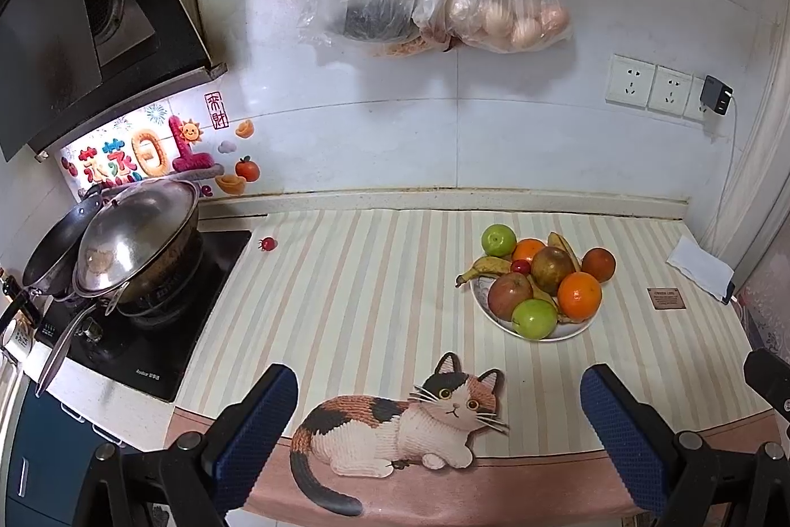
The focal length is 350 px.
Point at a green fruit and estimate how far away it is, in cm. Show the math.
Location: (534, 316)
Endpoints: (534, 299), (534, 340)
Span in pixels = 340 - 299 = 41 px
Physical span: about 5.2 cm
Depth = focal length * physical span / span in pixels = 350 * 5.2 / 41 = 44.4 cm
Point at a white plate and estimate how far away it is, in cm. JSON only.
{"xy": [565, 331], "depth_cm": 45.5}
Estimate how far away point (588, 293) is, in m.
0.42
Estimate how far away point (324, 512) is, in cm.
31.6
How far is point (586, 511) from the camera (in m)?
0.30
